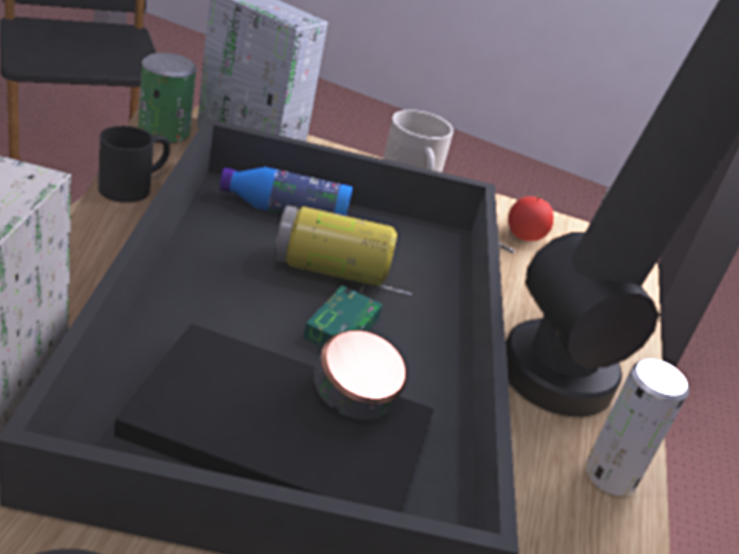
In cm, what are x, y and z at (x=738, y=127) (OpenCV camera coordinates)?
(33.0, -13.4, 75.4)

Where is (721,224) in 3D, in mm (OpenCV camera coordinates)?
(788, -118, 1896)

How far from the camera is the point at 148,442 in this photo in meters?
0.744

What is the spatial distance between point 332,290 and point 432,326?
0.124 metres

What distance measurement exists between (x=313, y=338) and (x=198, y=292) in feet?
0.472

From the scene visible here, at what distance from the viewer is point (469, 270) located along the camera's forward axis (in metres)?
1.091

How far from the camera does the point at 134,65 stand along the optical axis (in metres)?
2.438

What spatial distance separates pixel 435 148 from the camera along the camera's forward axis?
1178 mm

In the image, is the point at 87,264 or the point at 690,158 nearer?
the point at 690,158

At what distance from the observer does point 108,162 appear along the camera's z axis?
1.032 meters

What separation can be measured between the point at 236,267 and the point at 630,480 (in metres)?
0.487

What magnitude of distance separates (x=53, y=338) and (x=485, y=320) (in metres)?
0.439

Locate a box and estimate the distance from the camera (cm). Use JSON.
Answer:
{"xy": [259, 62], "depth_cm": 114.7}

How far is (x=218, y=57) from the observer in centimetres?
118.9

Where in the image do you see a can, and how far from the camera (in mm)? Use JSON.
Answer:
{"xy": [360, 375], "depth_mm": 790}

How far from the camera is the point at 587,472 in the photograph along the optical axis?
32.84 inches

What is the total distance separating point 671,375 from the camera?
77.2 centimetres
